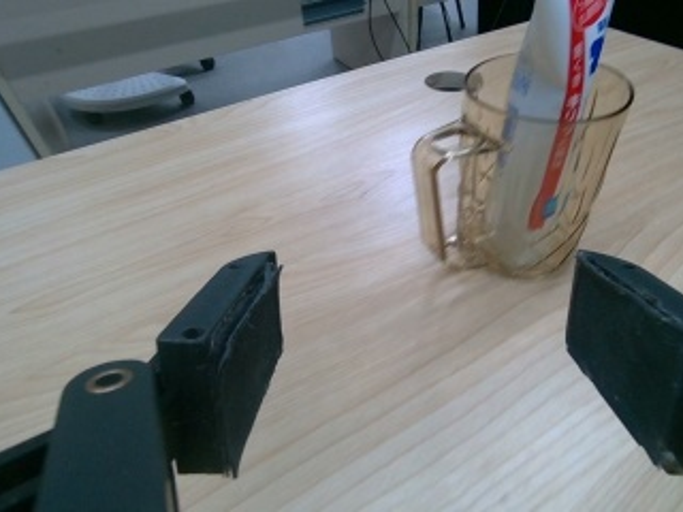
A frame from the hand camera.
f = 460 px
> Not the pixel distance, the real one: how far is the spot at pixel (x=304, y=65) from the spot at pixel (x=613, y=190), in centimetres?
195.5
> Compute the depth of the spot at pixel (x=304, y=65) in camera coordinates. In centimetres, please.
205.8
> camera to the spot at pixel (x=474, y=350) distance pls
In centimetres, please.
22.6
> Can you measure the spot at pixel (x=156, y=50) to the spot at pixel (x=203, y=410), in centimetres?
142.8
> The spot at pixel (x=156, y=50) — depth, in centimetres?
128.6
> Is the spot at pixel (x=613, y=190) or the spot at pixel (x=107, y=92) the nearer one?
spot at pixel (x=613, y=190)
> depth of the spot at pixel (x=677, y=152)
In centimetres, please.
33.3
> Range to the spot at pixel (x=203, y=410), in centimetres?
7.1
